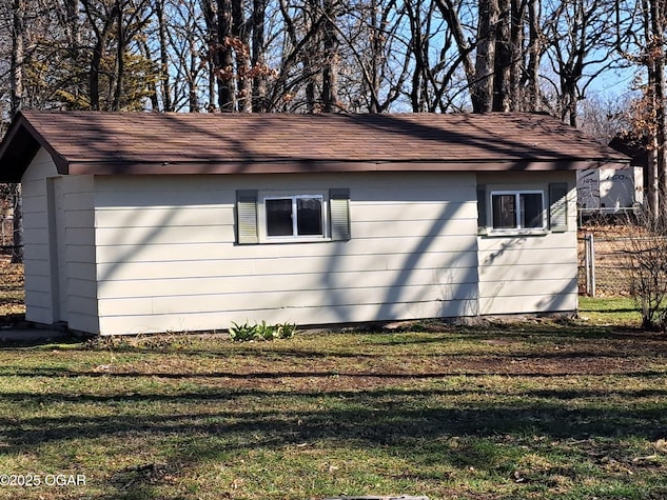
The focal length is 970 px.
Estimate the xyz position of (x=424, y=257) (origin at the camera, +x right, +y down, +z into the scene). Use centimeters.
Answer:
(129, 10, 1384)

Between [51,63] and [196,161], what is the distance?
15817mm

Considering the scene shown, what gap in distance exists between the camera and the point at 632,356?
1101cm

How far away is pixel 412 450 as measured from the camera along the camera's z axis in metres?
6.50

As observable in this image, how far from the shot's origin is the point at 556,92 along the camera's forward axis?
3984 cm

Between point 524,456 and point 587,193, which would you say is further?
point 587,193

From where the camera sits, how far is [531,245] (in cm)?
1446

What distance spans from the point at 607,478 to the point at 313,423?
2.42 metres

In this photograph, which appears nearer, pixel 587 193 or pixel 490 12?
pixel 490 12

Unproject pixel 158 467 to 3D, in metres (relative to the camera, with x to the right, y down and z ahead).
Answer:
(-1.09, 1.36, 6.05)

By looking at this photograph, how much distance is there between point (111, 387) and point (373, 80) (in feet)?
61.2

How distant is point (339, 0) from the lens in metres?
22.6

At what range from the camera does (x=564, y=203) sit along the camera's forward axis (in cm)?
1460

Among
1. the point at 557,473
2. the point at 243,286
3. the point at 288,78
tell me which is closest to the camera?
the point at 557,473

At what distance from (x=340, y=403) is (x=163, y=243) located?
5146 millimetres

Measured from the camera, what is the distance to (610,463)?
20.0 ft

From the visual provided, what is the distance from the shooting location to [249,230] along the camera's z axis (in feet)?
42.8

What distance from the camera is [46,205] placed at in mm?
14073

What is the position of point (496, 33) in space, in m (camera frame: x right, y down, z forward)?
(3.32, -4.41, 19.78)

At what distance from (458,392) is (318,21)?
49.5 feet

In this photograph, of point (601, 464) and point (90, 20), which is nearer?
point (601, 464)

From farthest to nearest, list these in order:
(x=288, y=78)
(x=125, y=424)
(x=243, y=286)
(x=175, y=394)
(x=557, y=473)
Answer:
1. (x=288, y=78)
2. (x=243, y=286)
3. (x=175, y=394)
4. (x=125, y=424)
5. (x=557, y=473)

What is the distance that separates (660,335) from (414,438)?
23.3 feet
